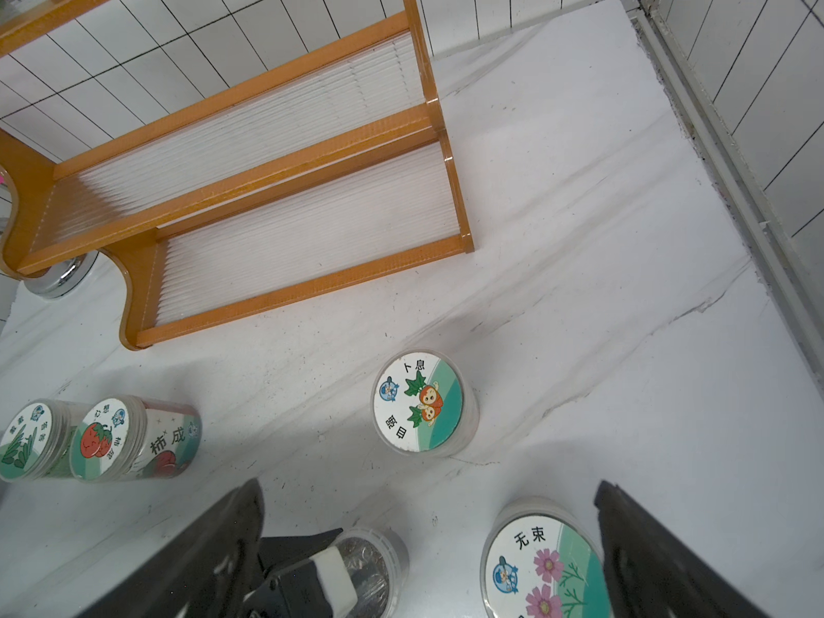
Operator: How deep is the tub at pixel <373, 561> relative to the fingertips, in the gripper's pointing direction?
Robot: 0.097 meters
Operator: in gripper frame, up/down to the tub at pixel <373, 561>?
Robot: down 0.197 meters
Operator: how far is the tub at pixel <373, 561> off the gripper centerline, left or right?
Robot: left 0.042 meters
